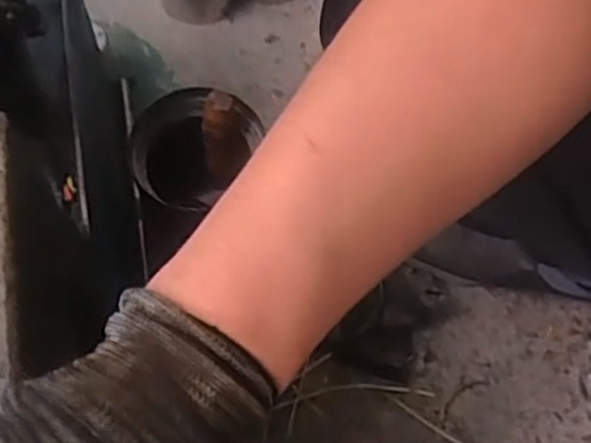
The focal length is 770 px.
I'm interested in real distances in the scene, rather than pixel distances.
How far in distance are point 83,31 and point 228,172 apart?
0.207 metres

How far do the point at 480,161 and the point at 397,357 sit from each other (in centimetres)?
49.0

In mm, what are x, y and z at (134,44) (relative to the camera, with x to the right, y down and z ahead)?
(-192, -211, 900)

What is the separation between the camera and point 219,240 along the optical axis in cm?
27.7

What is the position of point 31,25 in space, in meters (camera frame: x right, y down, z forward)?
(-0.182, -0.135, 0.514)

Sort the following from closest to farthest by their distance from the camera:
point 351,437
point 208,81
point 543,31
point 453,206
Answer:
1. point 543,31
2. point 453,206
3. point 351,437
4. point 208,81

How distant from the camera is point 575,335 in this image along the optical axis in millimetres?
781

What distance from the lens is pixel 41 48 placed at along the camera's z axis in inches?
22.10

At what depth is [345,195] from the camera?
10.92 inches

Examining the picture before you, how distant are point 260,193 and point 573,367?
1.931 feet

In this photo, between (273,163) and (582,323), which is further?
(582,323)

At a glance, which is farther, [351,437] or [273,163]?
[351,437]

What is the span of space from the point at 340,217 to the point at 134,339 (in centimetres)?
8.4

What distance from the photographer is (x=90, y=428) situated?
232 millimetres

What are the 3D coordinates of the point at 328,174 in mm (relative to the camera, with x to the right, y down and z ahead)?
(12, -17, 276)

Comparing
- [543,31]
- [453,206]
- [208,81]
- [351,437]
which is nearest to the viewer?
[543,31]

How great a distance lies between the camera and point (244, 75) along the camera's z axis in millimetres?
895

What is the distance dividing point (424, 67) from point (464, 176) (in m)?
0.046

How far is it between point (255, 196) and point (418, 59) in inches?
2.98

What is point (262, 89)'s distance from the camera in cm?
89.0

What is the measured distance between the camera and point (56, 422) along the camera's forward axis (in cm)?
23.2

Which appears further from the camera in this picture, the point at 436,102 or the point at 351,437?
the point at 351,437

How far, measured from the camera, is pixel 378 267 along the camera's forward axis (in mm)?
289
